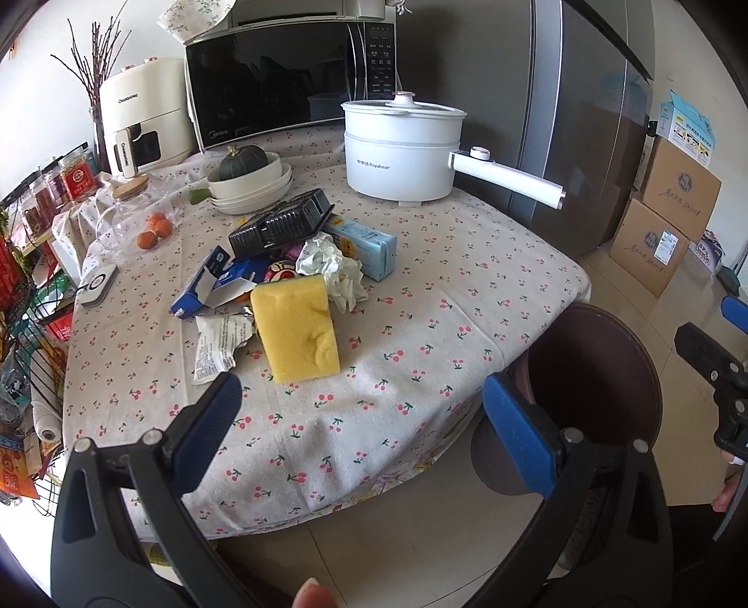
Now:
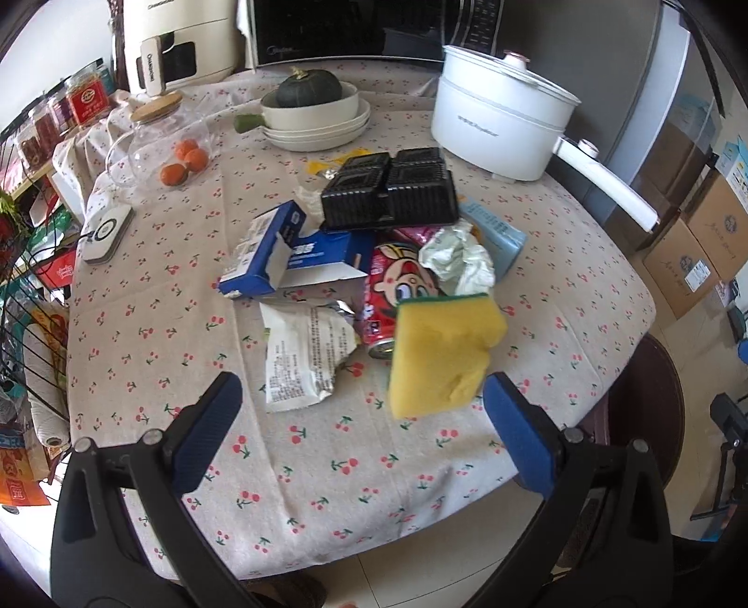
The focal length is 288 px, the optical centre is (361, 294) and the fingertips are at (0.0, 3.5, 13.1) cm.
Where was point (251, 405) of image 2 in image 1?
[184, 383]
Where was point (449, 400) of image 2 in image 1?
[317, 365]
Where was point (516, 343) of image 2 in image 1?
[391, 323]
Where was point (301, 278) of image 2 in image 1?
[221, 295]
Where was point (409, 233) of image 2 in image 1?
[293, 253]
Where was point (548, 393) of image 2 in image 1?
[425, 360]
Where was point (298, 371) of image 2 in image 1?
[212, 353]
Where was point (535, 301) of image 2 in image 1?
[418, 290]
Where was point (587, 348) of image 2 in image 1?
[480, 320]
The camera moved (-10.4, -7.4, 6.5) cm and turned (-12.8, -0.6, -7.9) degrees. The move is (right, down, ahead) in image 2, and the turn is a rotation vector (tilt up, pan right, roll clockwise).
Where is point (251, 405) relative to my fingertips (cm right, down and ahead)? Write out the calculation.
Match in image 1: (184, 383)
Lens distortion: noticeable, but triangulation still works here
With the camera's turn undone = (184, 383) rotated by (12.8, 0.6, 7.9) degrees = (188, 292)
Shift in y = 292 − 405 = -113 px
Pixels from centre = 292 − 294 = -2 px
Depth = (focal length × move down − pixels from centre × move ahead) ÷ shift = (288 × (-7.4) − (-2) × 6.5) ÷ (-113) = (-2131.2 − (-13)) ÷ (-113) = -2118.2 ÷ (-113) = 18.7 cm
Right of the camera ≈ -8.0 cm
Down from the camera ≈ 8.1 cm
Offset = (right, down, depth) − fingertips = (-8.0, 8.1, 18.7) − (0.0, 3.5, 13.1) = (-8.0, 4.6, 5.6) cm
Would closing now pinch that exact spot? no
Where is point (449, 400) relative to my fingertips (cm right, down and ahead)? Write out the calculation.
Match in image 1: (317, 365)
Lens distortion: too large to triangulate
Depth by eye ≈ 18.7 cm
Right of the camera ≈ 6.3 cm
Down from the camera ≈ 7.5 cm
Offset = (right, down, depth) − fingertips = (6.3, 7.5, 18.7) − (0.0, 3.5, 13.1) = (6.3, 4.0, 5.6) cm
Would closing now pinch that exact spot? no
